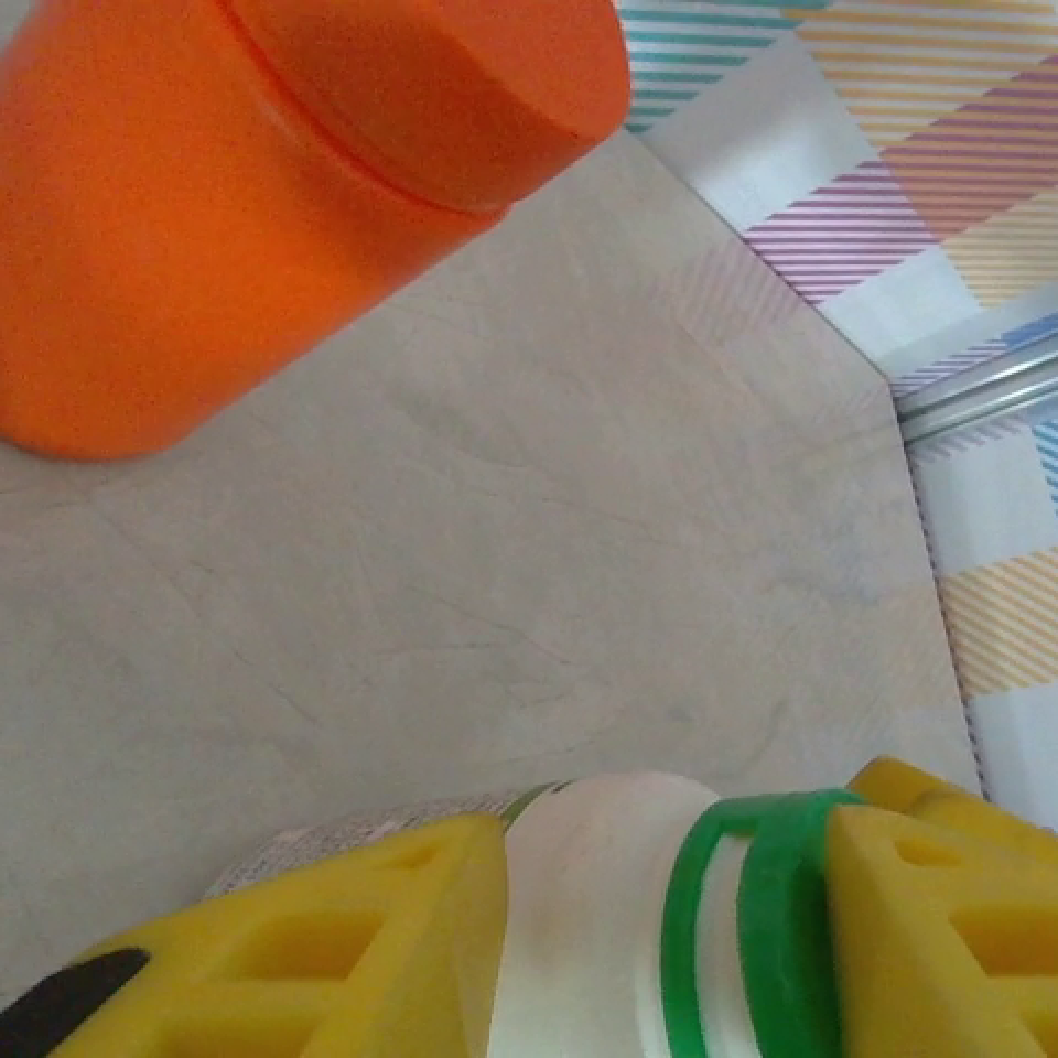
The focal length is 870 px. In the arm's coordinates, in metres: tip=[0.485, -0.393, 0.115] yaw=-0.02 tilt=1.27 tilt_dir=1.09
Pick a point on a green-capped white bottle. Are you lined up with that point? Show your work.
Green-capped white bottle: pixel (602, 929)
Spot straight below the gripper: (660, 859)
Offset right in the picture ≈ 0.003 m
Offset up in the picture ≈ -0.006 m
Picture right, in the arm's axes = (cos(yaw), sin(yaw)) = (cos(-0.02), sin(-0.02)) = (1.000, -0.020)
Picture up, in the arm's axes = (-sin(yaw), cos(yaw)) = (0.020, 1.000)
Move = offset right · picture right + offset up · picture up = 0.003 · (1.000, -0.020) + (-0.006) · (0.020, 1.000) = (0.003, -0.006) m
New position = tip + move = (0.485, -0.393) + (0.003, -0.006) = (0.488, -0.399) m
Distance to move = √(0.003² + (-0.006)²) = 0.007 m
Lined up (within 0.02 m)? 0.007 < 0.02, so yes
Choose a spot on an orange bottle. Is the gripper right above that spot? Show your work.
Orange bottle: pixel (250, 199)
Spot straight below the gripper: (660, 859)
Offset right in the picture ≈ -0.056 m
Offset up in the picture ≈ 0.064 m
Picture right, in the arm's axes = (cos(yaw), sin(yaw)) = (cos(-0.02), sin(-0.02)) = (1.000, -0.020)
Picture up, in the arm's axes = (-sin(yaw), cos(yaw)) = (0.020, 1.000)
Move = offset right · picture right + offset up · picture up = -0.056 · (1.000, -0.020) + 0.064 · (0.020, 1.000) = (-0.055, 0.065) m
New position = tip + move = (0.485, -0.393) + (-0.055, 0.065) = (0.430, -0.328) m
Distance to move = √((-0.055)² + 0.065²) = 0.085 m
Lined up (within 0.02 m)? 0.085 ≥ 0.02, so no
